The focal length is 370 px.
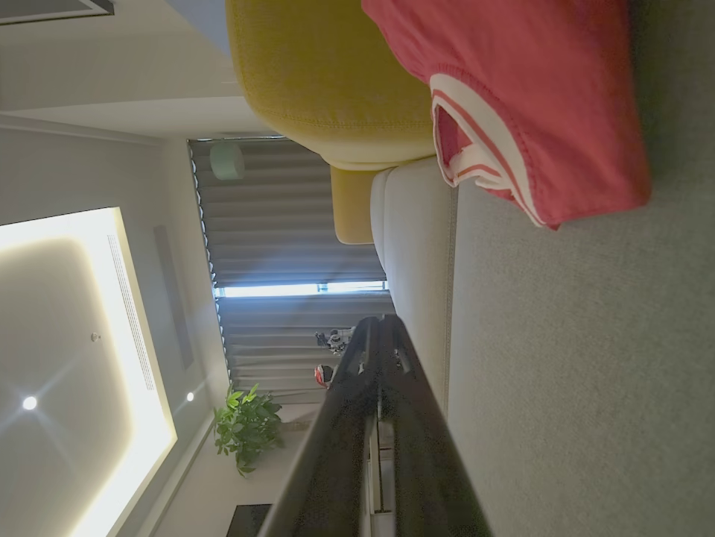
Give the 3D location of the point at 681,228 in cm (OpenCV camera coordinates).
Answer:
(11.7, -1.5, 12.5)

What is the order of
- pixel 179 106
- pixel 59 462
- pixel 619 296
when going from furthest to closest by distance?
pixel 59 462
pixel 179 106
pixel 619 296

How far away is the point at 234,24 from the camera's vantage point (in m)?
0.536

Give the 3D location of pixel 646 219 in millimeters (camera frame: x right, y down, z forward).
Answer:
(115, -20, 140)

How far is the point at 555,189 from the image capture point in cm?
15.5

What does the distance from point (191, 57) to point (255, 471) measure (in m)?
3.292

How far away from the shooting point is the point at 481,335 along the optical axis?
0.316m

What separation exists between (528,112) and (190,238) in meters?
4.158

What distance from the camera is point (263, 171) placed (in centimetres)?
382.4

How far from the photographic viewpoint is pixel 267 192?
12.686ft

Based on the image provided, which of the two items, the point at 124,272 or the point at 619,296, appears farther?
the point at 124,272

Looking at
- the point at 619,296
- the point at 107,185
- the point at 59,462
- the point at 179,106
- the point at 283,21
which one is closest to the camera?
the point at 619,296

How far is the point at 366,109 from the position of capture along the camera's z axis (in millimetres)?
545

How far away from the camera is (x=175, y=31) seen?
1737 mm

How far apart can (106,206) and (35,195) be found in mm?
659

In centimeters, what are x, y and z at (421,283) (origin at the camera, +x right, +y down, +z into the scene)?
(13.5, 3.2, 75.8)

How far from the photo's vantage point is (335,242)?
397.7cm

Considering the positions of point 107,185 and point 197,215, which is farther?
point 197,215

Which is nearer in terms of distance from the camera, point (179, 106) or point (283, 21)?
point (283, 21)

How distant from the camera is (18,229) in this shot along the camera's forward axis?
2224 mm

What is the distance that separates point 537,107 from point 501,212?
0.413 feet

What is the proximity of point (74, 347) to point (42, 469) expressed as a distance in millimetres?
802

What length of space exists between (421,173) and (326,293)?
3.350m
